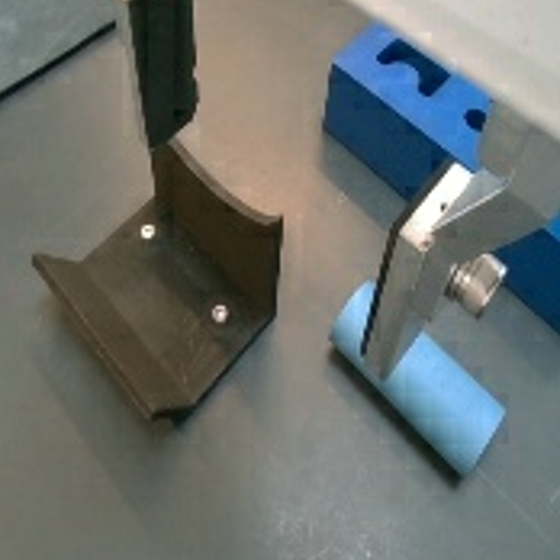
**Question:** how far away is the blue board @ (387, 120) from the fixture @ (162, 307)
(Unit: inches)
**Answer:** about 7.7 inches

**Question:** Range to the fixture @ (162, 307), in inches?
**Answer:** about 13.1 inches

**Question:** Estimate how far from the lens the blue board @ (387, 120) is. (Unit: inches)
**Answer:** about 15.1 inches

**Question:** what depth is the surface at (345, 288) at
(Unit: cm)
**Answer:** about 36.0 centimeters

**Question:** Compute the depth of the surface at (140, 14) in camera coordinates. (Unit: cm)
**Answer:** about 14.0 centimeters

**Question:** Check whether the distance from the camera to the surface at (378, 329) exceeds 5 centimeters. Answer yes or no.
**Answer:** yes

